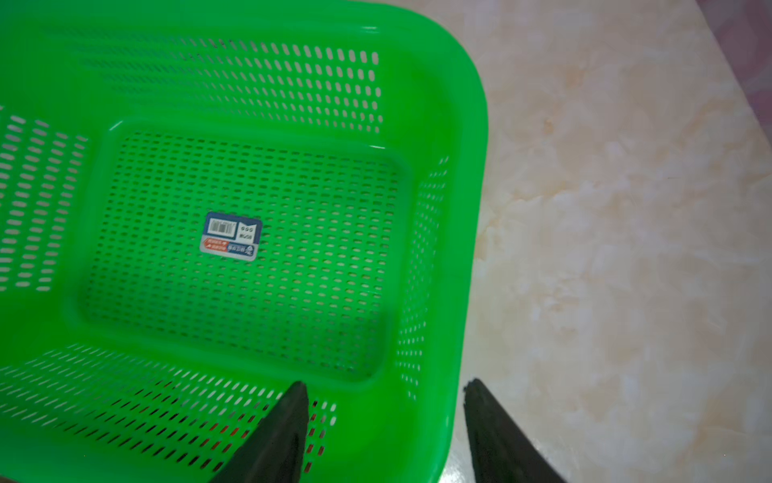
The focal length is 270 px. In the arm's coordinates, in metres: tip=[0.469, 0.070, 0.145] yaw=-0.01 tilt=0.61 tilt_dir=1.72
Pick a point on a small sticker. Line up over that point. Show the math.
Small sticker: at (231, 234)
Going straight down, the gripper lands at: (397, 333)
Gap right in the picture: about -0.150 m
Gap up in the picture: about 0.079 m
Picture right, in the arm's axes = (cos(yaw), sin(yaw)) = (cos(-0.01), sin(-0.01)) = (1.000, -0.010)
Picture up, in the arm's axes = (-sin(yaw), cos(yaw)) = (0.010, 1.000)
Move = gap right * picture right + gap up * picture up = -0.150 * (1.000, -0.010) + 0.079 * (0.010, 1.000) = (-0.149, 0.081) m
Goal = tip + move = (0.469, 0.070) + (-0.149, 0.081) = (0.320, 0.151) m
Length of the move = sqrt((-0.149)^2 + 0.081^2) = 0.170 m
Lined up before the move (within 0.02 m)? 0.170 >= 0.02, so no
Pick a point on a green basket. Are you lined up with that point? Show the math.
Green basket: at (306, 118)
Going straight down, the gripper lands at: (397, 333)
Gap right in the picture: about -0.074 m
Gap up in the picture: about 0.165 m
Picture right, in the arm's axes = (cos(yaw), sin(yaw)) = (cos(-0.01), sin(-0.01)) = (1.000, -0.010)
Picture up, in the arm's axes = (-sin(yaw), cos(yaw)) = (0.010, 1.000)
Move = gap right * picture right + gap up * picture up = -0.074 * (1.000, -0.010) + 0.165 * (0.010, 1.000) = (-0.072, 0.166) m
Goal = tip + move = (0.469, 0.070) + (-0.072, 0.166) = (0.397, 0.236) m
Length of the move = sqrt((-0.072)^2 + 0.166^2) = 0.181 m
Lined up (within 0.02 m)? 0.181 >= 0.02, so no
